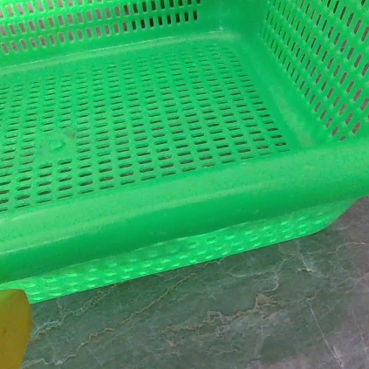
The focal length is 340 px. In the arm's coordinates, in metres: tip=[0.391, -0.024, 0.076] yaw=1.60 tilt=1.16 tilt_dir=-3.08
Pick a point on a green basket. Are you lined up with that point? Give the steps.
Green basket: pixel (179, 189)
Where the gripper would land if it went straight down: (200, 304)
Error right in the image ≈ -0.002 m
Error up in the image ≈ 0.010 m
Image right, in the arm's axes = (cos(yaw), sin(yaw)) = (cos(1.60), sin(1.60)) = (-0.029, 1.000)
Image up, in the arm's axes = (-sin(yaw), cos(yaw)) = (-1.000, -0.029)
Move = error right * image right + error up * image up = -0.002 * (-0.029, 1.000) + 0.010 * (-1.000, -0.029) = (-0.010, -0.002) m
New position = tip + move = (0.391, -0.024) + (-0.010, -0.002) = (0.381, -0.026) m
Length of the move = sqrt((-0.010)^2 + (-0.002)^2) = 0.010 m
Lined up (within 0.02 m)? 0.010 < 0.02, so yes
